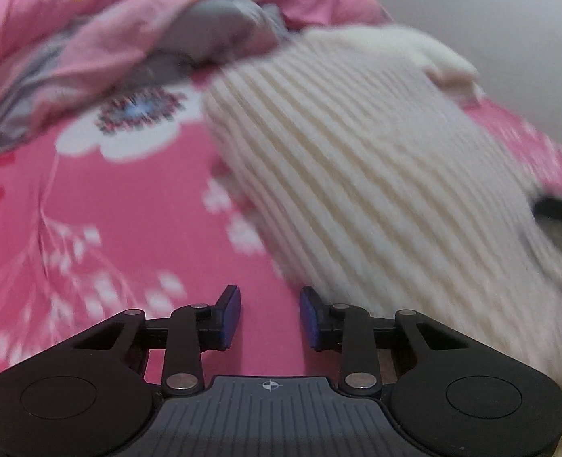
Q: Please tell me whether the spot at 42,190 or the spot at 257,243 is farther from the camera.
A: Looks like the spot at 42,190.
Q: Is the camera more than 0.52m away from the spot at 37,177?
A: Nope.
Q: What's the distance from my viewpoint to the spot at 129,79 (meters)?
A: Its depth is about 0.391m.
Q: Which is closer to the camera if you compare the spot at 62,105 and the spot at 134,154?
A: Should be the spot at 134,154.
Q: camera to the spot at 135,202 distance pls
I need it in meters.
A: Maybe 0.233m.
